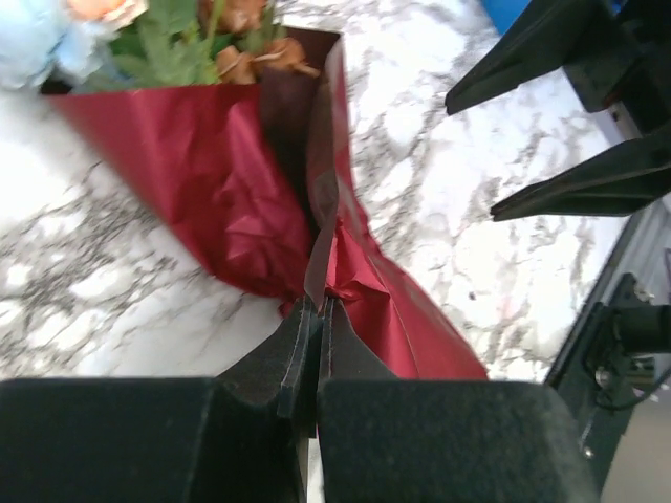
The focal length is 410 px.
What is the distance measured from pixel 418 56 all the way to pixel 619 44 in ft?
1.04

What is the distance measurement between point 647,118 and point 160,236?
12.27 inches

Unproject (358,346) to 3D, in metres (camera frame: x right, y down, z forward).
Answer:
(0.004, 0.021, 0.096)

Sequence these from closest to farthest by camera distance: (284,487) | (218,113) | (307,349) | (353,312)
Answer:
(284,487) < (307,349) < (353,312) < (218,113)

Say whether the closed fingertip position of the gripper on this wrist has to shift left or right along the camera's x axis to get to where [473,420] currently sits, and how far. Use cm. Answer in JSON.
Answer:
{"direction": "right", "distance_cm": 1.7}

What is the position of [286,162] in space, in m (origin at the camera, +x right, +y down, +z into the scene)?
(-0.041, -0.073, 0.320)

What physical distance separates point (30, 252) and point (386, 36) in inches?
16.40

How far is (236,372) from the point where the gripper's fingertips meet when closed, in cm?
7.0

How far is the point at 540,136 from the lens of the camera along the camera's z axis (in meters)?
0.59

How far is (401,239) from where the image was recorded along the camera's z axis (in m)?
0.42

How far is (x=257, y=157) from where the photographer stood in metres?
0.30

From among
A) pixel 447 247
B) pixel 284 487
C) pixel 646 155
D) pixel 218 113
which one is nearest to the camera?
pixel 284 487

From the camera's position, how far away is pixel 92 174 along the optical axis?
0.956ft

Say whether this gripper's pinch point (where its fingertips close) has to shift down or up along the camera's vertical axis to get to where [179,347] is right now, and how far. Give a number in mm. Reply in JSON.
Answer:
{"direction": "down", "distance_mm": 47}

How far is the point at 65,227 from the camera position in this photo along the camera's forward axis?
0.906 ft

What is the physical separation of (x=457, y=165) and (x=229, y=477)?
488 mm

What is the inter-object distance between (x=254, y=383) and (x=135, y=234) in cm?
26.3

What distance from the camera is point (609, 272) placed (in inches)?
23.43

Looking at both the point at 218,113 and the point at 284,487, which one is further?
the point at 218,113

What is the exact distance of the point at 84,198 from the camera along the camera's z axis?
0.936ft

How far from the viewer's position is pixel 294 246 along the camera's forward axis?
1.058ft

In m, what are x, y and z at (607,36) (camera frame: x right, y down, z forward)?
(0.142, -0.117, 0.216)

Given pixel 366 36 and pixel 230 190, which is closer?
pixel 230 190

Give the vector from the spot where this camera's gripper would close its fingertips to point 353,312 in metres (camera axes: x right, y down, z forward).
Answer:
(0.012, 0.002, 0.003)

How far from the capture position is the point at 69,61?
0.798 ft

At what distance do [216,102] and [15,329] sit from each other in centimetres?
19.2

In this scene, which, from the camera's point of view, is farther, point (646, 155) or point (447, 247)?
point (447, 247)
